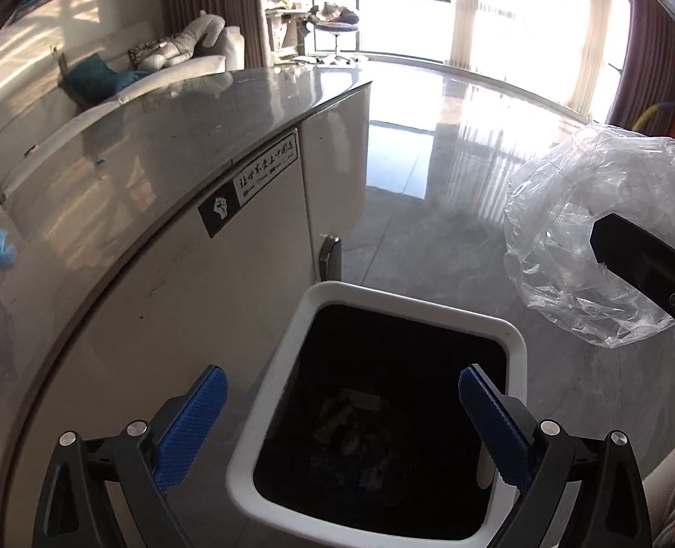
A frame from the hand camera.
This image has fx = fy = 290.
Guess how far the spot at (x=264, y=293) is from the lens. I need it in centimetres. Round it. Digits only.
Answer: 27
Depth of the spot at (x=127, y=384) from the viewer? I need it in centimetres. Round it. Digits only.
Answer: 13
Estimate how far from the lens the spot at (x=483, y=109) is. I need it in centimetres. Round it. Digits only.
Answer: 164
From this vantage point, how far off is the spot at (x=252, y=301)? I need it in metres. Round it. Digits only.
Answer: 0.25
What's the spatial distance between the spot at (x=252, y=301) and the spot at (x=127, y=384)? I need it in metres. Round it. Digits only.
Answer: 0.14
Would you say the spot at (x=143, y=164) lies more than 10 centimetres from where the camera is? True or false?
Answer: True.
